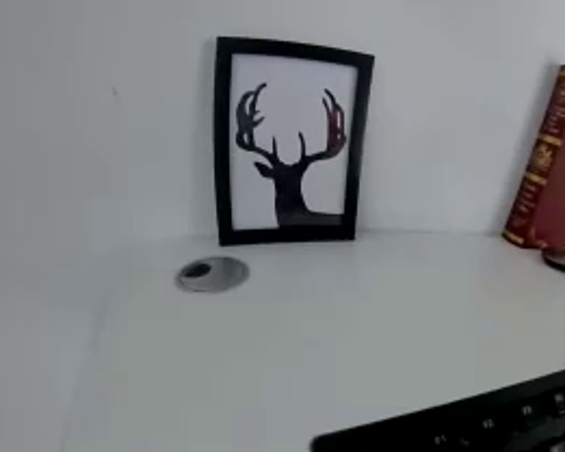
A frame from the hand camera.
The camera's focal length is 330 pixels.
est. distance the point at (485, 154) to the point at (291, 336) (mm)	369
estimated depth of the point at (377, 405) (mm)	168
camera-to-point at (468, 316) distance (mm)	249
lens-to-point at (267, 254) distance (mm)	362
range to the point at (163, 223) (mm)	394
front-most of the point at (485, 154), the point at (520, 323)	point at (520, 323)
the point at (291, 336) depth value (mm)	234
